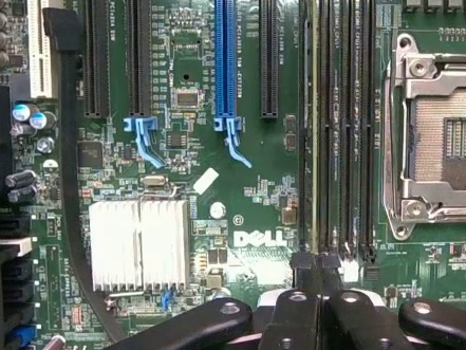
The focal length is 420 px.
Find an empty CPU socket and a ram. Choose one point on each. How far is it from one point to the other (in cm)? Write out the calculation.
Empty CPU socket: pixel (455, 128), depth ≈ 20.9 cm
Ram: pixel (313, 91), depth ≈ 20.4 cm
Difference in the image plane ≈ 7.4 cm
Depth difference = 20.9 - 20.4 = 0.5 cm
Straight-line distance = sqrt(difference in the image plane^2 + depth difference^2) = sqrt(7.4^2 + 0.5^2) = 7.4 cm
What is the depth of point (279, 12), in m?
0.20
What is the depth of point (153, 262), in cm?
19.9
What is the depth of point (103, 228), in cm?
19.4
